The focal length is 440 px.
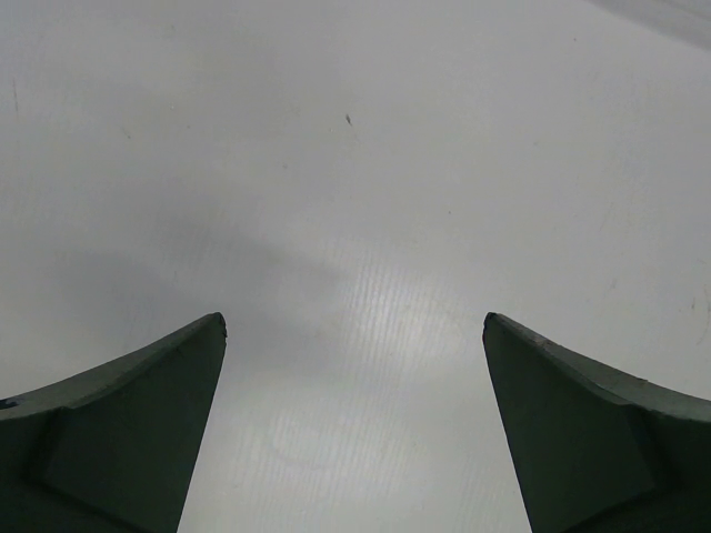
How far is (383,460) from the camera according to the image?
0.275 metres

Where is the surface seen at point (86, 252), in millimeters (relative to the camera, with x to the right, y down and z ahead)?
(-150, -11, 237)

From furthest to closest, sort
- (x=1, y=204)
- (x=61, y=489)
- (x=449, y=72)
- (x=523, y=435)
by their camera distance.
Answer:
1. (x=449, y=72)
2. (x=1, y=204)
3. (x=523, y=435)
4. (x=61, y=489)

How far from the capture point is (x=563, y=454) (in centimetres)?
9.2

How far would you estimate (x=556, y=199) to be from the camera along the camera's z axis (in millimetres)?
300

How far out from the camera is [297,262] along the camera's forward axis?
0.262 m

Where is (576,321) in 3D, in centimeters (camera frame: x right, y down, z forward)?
(15.4, 3.4, 30.6)

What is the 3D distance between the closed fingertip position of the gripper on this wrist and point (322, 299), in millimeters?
118

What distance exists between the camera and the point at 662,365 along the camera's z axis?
1.061 feet

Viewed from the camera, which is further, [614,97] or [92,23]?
[614,97]

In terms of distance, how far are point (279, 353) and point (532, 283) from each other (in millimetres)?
175

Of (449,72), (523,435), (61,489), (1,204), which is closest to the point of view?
(61,489)

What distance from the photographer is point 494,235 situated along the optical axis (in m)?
0.290

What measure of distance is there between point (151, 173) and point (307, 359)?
139mm

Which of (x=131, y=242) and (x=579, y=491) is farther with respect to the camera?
(x=131, y=242)

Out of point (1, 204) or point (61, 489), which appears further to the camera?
point (1, 204)

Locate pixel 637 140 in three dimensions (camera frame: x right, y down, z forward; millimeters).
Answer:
(204, -97, 316)

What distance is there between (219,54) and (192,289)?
0.137 metres

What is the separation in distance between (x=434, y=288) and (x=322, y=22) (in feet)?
0.585

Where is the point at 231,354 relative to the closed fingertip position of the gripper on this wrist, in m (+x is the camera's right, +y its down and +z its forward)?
(-0.072, 0.030, 0.105)

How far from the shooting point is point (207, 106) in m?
0.250

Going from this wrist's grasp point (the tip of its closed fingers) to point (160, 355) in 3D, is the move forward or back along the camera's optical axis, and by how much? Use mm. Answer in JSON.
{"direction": "back", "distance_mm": 47}

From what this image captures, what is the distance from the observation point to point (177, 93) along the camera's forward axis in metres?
0.247

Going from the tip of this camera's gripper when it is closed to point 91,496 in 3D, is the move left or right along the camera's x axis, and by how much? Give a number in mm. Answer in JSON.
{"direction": "left", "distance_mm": 45}

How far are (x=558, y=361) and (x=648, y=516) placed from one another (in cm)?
3.5

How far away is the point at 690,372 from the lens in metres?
0.329
